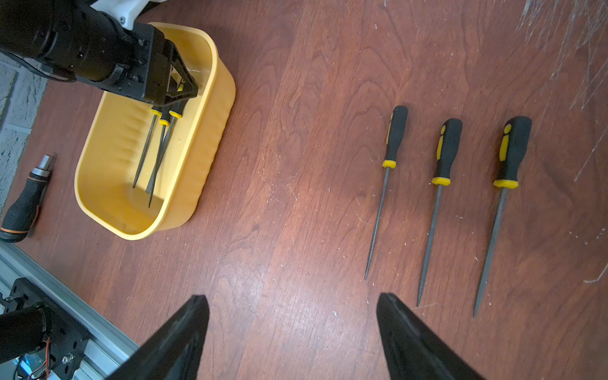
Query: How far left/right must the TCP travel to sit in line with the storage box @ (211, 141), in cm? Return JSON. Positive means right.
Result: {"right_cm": -10.9}
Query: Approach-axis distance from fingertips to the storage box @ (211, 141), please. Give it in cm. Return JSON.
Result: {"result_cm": 20.4}
